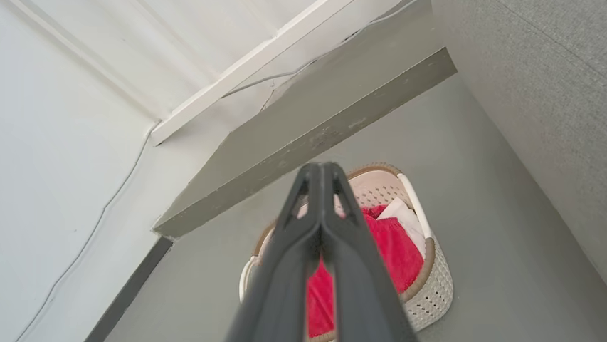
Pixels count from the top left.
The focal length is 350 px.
What's the camera depth reading for the surface at (508,146)? No need to be exact.
55 centimeters.
Given the surface at (253,55) and the surface at (533,96), return the one closer to the camera.
The surface at (533,96).
How much distance separates the camera from the surface at (387,16)? No need to be exact.
88 centimeters.
What's the range from the camera to the surface at (555,71)? No need to be exact.
24 centimeters.
